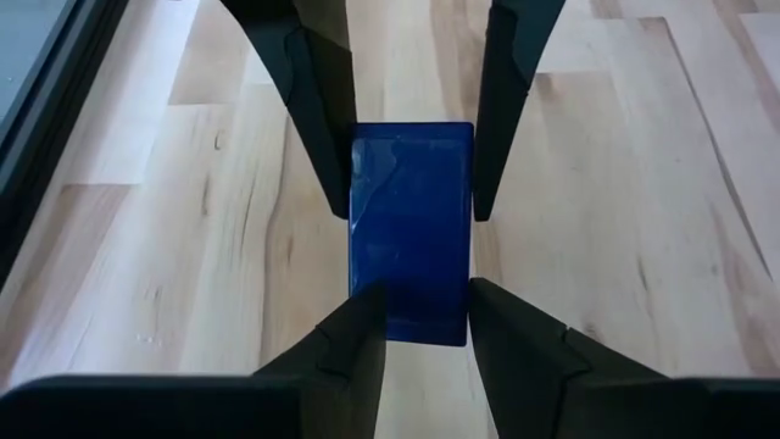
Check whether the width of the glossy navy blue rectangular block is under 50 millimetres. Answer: Yes
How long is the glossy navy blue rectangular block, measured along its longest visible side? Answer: 59 millimetres
